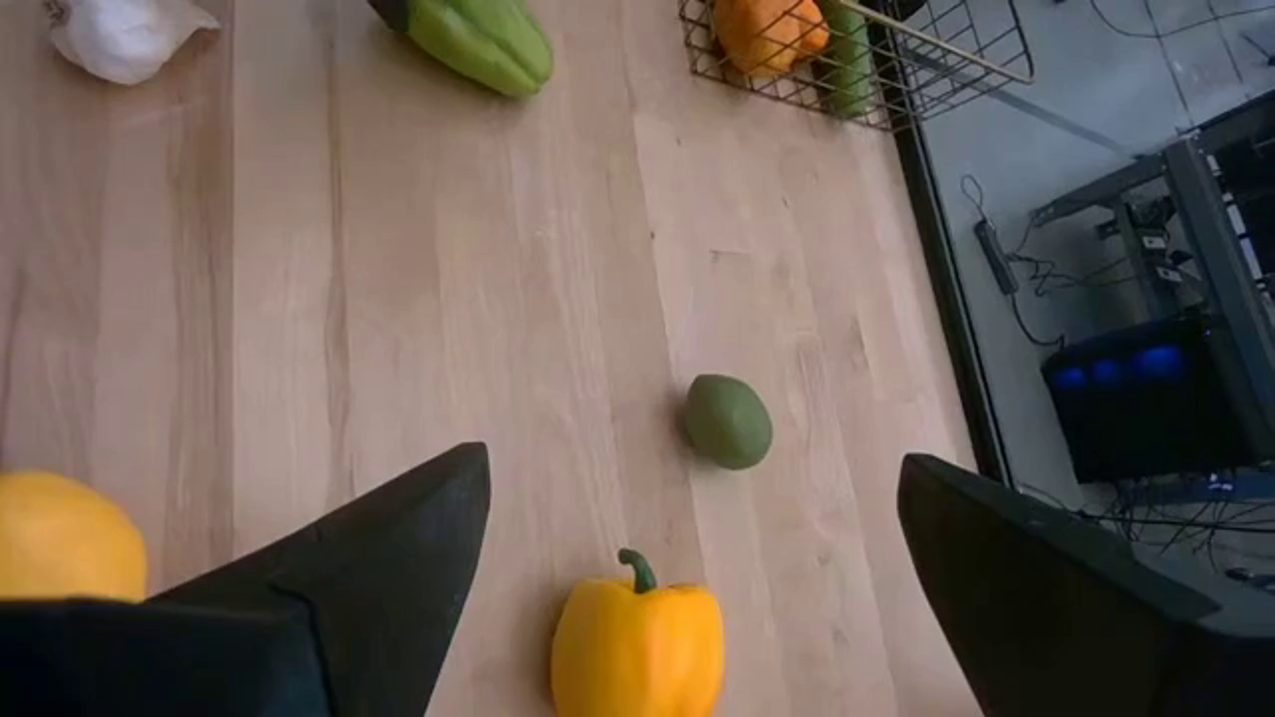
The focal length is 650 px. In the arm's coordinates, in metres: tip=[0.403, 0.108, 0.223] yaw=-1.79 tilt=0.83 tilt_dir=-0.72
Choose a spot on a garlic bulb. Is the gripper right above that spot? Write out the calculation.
Garlic bulb: at (116, 36)
Going straight down, the gripper lands at: (438, 550)
Gap right in the picture ≈ -0.158 m
Gap up in the picture ≈ 0.192 m
Picture right, in the arm's axes = (cos(yaw), sin(yaw)) = (cos(-1.79), sin(-1.79)) = (-0.217, -0.976)
Picture up, in the arm's axes = (-sin(yaw), cos(yaw)) = (0.976, -0.217)
Move = gap right · picture right + gap up · picture up = -0.158 · (-0.217, -0.976) + 0.192 · (0.976, -0.217) = (0.222, 0.113) m
New position = tip + move = (0.403, 0.108) + (0.222, 0.113) = (0.625, 0.221) m
Distance to move = √(0.222² + 0.113²) = 0.249 m
Lined up (within 0.02 m)? 0.249 ≥ 0.02, so no
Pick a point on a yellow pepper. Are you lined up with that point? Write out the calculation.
Yellow pepper: at (640, 638)
Going straight down, the gripper lands at: (438, 550)
Gap right in the picture ≈ 0.077 m
Gap up in the picture ≈ -0.037 m
Picture right, in the arm's axes = (cos(yaw), sin(yaw)) = (cos(-1.79), sin(-1.79)) = (-0.217, -0.976)
Picture up, in the arm's axes = (-sin(yaw), cos(yaw)) = (0.976, -0.217)
Move = gap right · picture right + gap up · picture up = 0.077 · (-0.217, -0.976) + (-0.037) · (0.976, -0.217) = (-0.053, -0.067) m
New position = tip + move = (0.403, 0.108) + (-0.053, -0.067) = (0.350, 0.041) m
Distance to move = √((-0.053)² + (-0.067)²) = 0.085 m
Lined up (within 0.02 m)? 0.085 ≥ 0.02, so no
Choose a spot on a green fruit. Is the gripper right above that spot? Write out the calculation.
Green fruit: at (728, 419)
Going straight down, the gripper lands at: (438, 550)
Gap right in the picture ≈ 0.148 m
Gap up in the picture ≈ 0.075 m
Picture right, in the arm's axes = (cos(yaw), sin(yaw)) = (cos(-1.79), sin(-1.79)) = (-0.217, -0.976)
Picture up, in the arm's axes = (-sin(yaw), cos(yaw)) = (0.976, -0.217)
Move = gap right · picture right + gap up · picture up = 0.148 · (-0.217, -0.976) + 0.075 · (0.976, -0.217) = (0.041, -0.161) m
New position = tip + move = (0.403, 0.108) + (0.041, -0.161) = (0.444, -0.053) m
Distance to move = √(0.041² + (-0.161)²) = 0.166 m
Lined up (within 0.02 m)? 0.166 ≥ 0.02, so no
